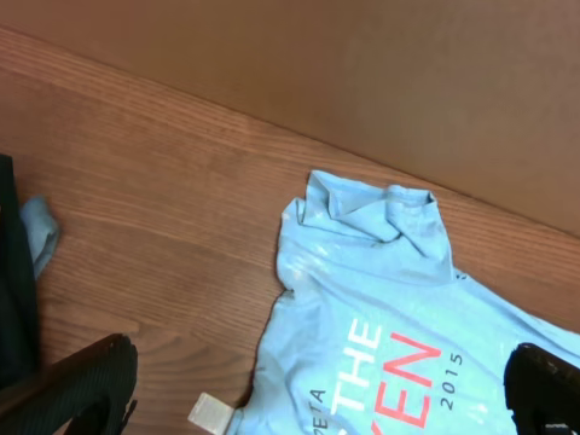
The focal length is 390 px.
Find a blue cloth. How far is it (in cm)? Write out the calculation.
Position in the image: (41, 227)
Edge pixels: (33, 197), (48, 260)
Size in pixels = √((48 − 33)² + (260 − 197)²) = 65 px
Real size ≈ 6.1 cm
Depth = focal length × real size / size in pixels = 390 × 6.1 / 65 = 36.6 cm
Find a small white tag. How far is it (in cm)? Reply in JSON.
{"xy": [210, 415], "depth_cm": 36.2}
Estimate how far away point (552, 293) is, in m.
0.480
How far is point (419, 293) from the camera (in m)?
0.441
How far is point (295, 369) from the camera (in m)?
0.390
